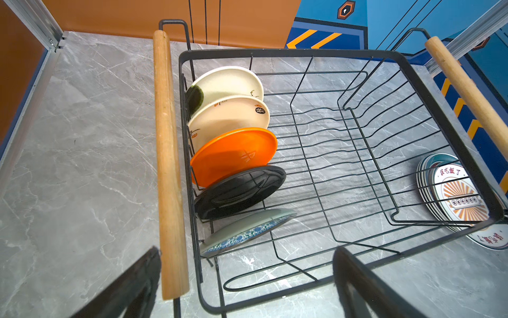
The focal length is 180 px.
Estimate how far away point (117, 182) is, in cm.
32.4
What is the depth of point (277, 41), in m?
0.541
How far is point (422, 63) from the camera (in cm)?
68.0
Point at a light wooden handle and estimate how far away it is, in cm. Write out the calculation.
Pixel: (167, 165)
Edges: (157, 174), (179, 173)
Size in the image = √((179 − 157)² + (174 − 173)²) = 22 px
Actual size ≈ 1.8 cm
Depth = focal length × actual size / size in the image = 180 × 1.8 / 22 = 14.7 cm
